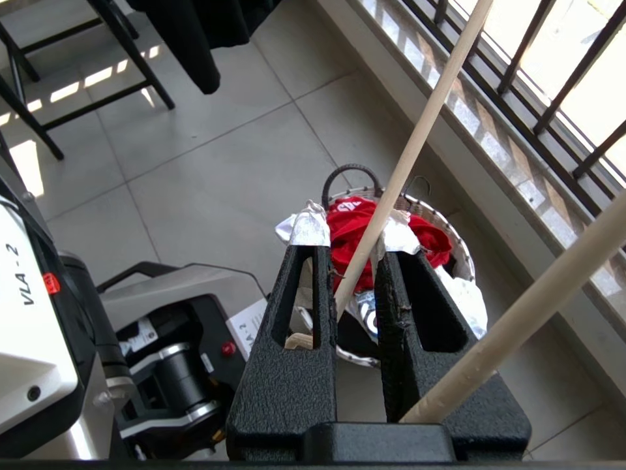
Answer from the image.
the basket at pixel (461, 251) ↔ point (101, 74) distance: 1420 mm
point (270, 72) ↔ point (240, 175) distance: 416 mm
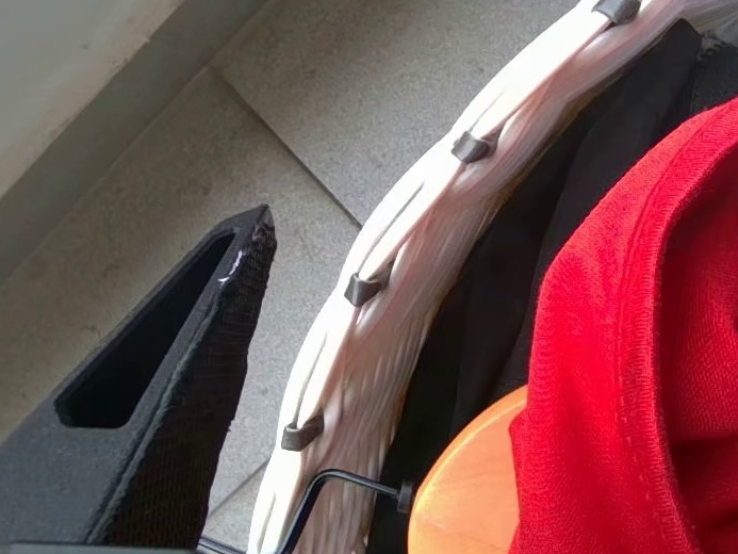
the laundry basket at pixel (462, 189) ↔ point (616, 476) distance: 75 mm
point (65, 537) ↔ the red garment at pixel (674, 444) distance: 89 mm
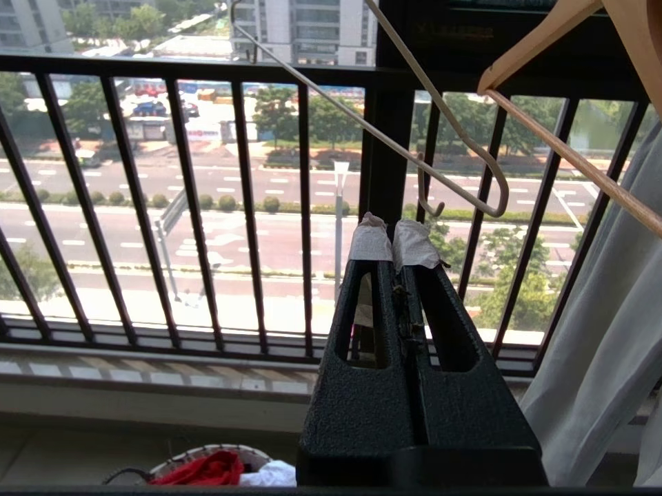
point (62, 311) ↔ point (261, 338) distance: 595 mm
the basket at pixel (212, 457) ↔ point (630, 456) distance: 1197 mm
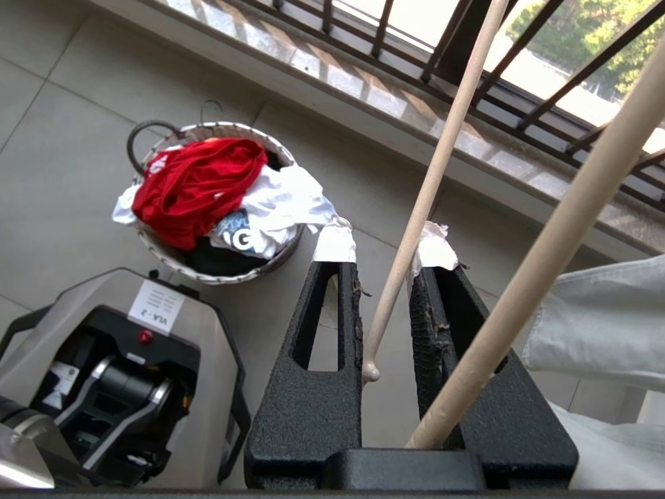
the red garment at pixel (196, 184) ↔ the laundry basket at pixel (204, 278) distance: 199 mm
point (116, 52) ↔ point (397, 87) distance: 880 mm
